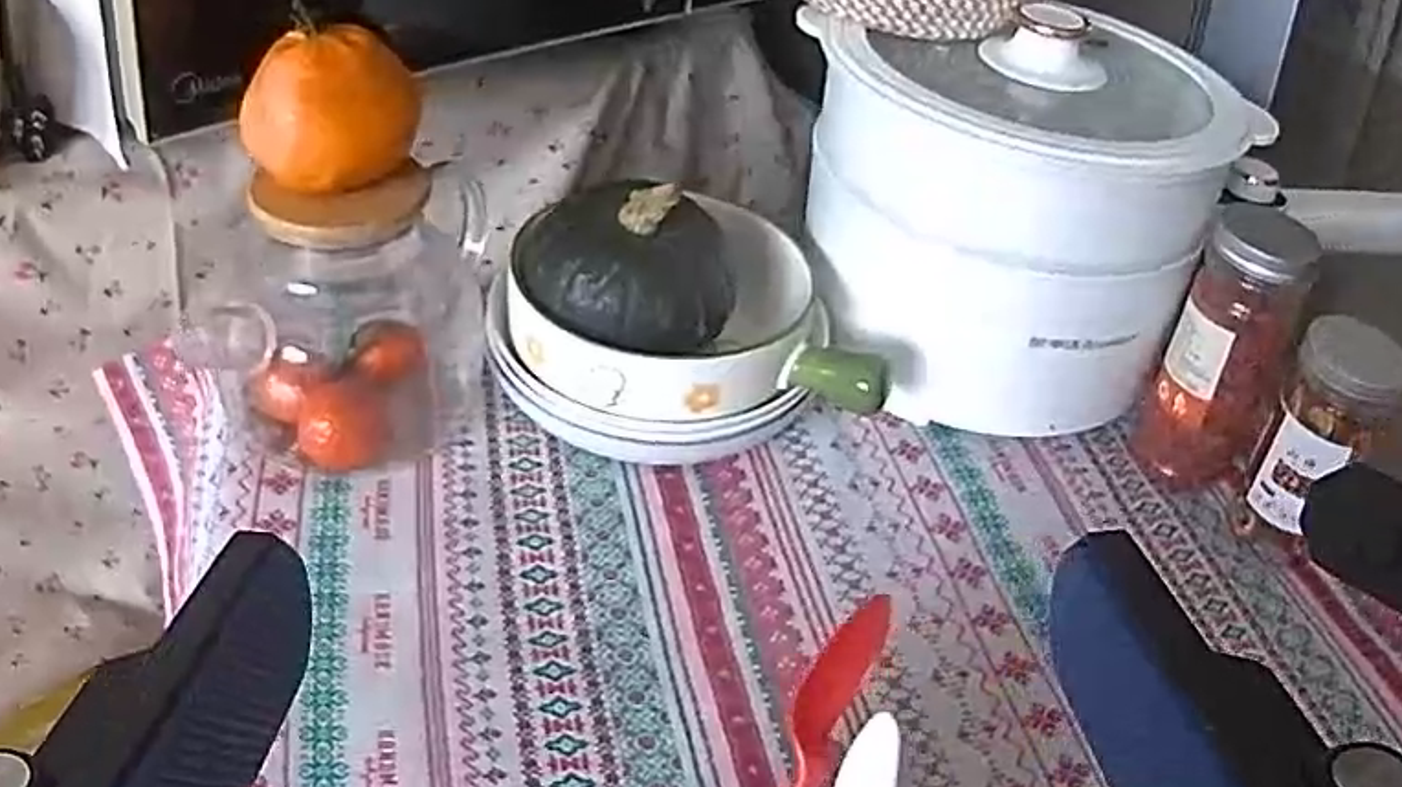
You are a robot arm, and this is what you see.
**To photograph it on a seamless paper sweep, which of the white pot at (1012, 197) or the dark green squash at (624, 263) would need the shorter sheet?**
the dark green squash

**Suppose the dark green squash at (624, 263) gets the label 'larger item' and the white pot at (1012, 197) gets 'smaller item'. Is that labeling mistaken?**
yes

**One statement says the white pot at (1012, 197) is right of the image centre; another says it is left. Which should be rejected, the first or the second?**
the second

**If the robot kept only the left half of the image, would the white pot at (1012, 197) still be visible?**
no

